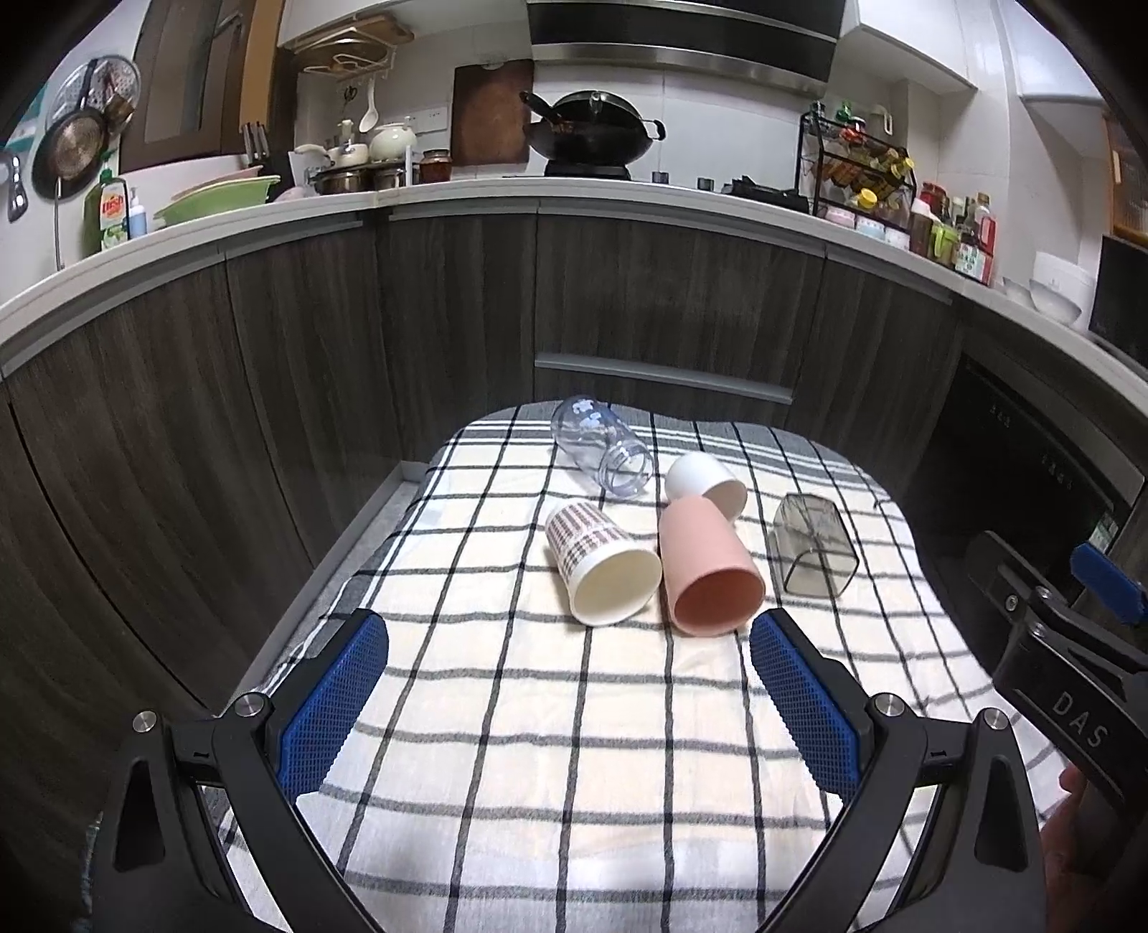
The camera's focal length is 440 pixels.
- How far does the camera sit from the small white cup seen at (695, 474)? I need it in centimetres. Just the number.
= 40.8
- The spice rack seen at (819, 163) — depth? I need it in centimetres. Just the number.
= 80.9
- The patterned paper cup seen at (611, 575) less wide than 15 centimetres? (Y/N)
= Y
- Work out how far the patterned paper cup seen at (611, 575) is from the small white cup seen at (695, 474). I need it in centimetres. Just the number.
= 15.0
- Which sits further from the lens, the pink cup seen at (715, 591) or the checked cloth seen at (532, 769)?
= pink cup
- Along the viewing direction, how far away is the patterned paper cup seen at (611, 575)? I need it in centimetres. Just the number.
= 31.5
